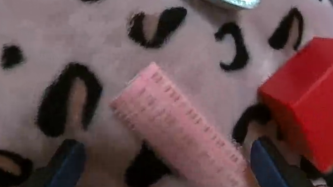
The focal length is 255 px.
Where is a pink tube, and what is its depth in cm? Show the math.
Pixel: (178, 139)
Opposite edges: (183, 177), (223, 137)
Size in the image = √((223 - 183)² + (177 - 137)²) = 57 px
Real size ≈ 2.5 cm
Distance from the camera = focal length · real size / size in the image = 255 · 2.5 / 57 = 11.2 cm
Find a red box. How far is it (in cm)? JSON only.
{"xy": [319, 94], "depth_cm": 9.6}
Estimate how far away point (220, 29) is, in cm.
12.6
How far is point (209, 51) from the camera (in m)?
0.12
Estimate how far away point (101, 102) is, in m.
0.11
